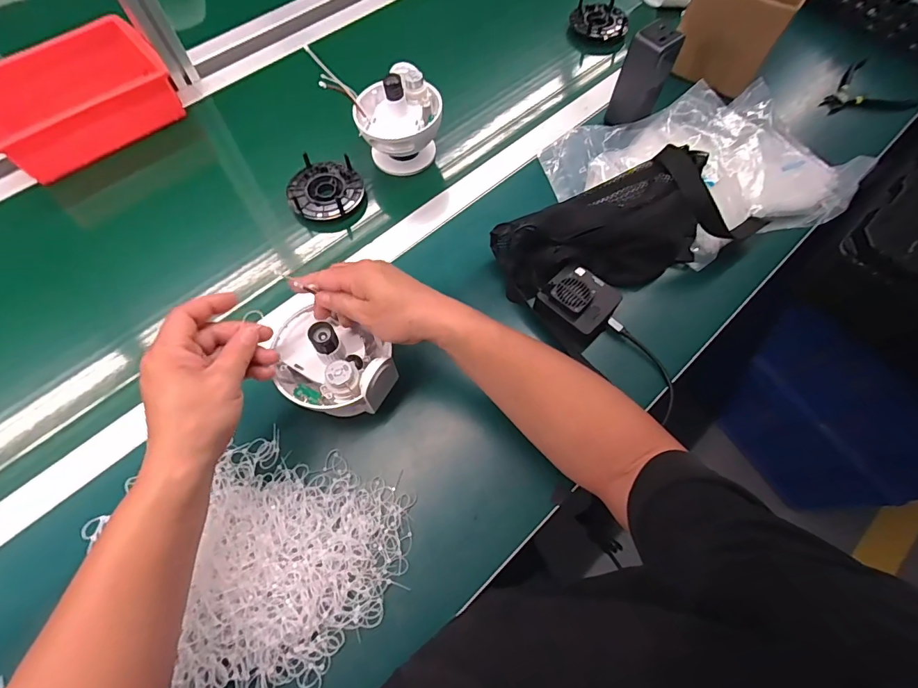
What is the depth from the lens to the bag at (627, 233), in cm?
53.2
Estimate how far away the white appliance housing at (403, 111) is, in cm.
59.7
